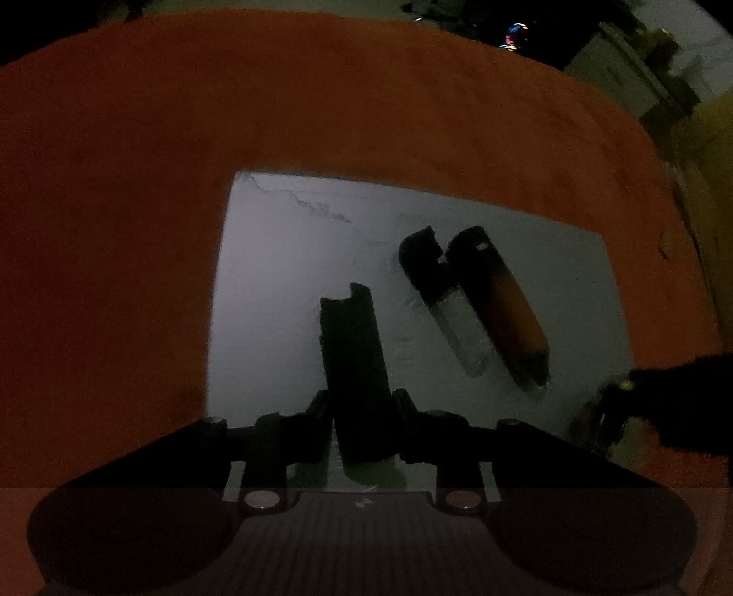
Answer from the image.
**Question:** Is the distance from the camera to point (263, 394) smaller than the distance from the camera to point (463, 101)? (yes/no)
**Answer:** Yes

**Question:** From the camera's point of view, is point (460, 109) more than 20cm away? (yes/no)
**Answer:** Yes

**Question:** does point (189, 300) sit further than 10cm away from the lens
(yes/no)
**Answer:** Yes

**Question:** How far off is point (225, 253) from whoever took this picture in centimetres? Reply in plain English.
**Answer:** Around 20.7cm.

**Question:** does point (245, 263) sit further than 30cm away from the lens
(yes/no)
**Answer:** No

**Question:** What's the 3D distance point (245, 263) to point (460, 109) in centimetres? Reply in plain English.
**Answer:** approx 35.2cm

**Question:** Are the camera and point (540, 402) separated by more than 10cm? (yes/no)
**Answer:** Yes

